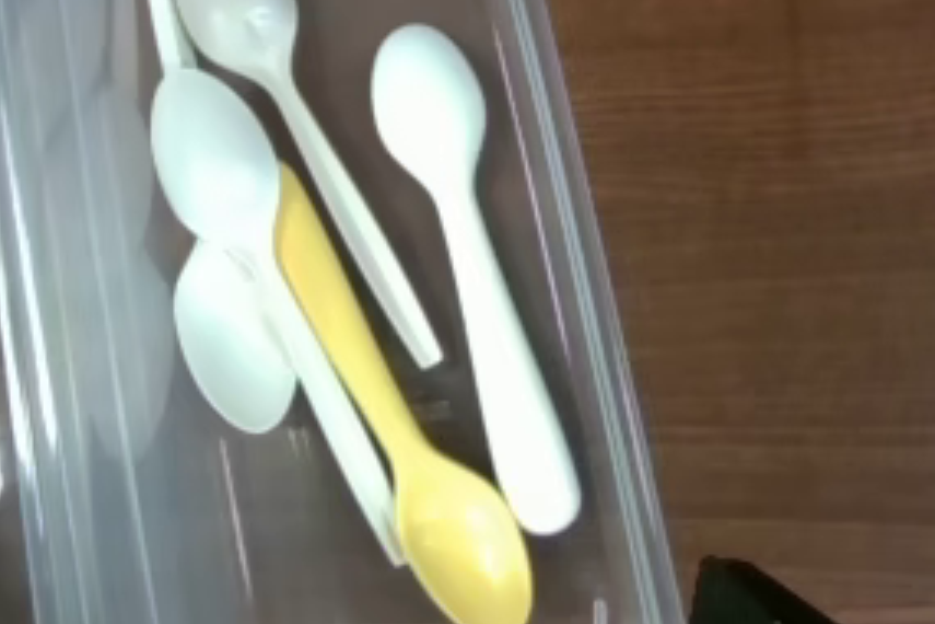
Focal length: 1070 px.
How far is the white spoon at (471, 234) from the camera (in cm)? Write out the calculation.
True size ≈ 15.3 cm
Edge pixels: (404, 31), (568, 523)
Size in pixels = sqrt((568 - 404)^2 + (523 - 31)^2) = 519 px
Depth = focal length * true size / size in pixels = 1070 * 15.3 / 519 = 31.5 cm
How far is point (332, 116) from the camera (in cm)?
34.8
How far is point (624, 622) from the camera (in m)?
0.305
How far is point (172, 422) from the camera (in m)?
0.343
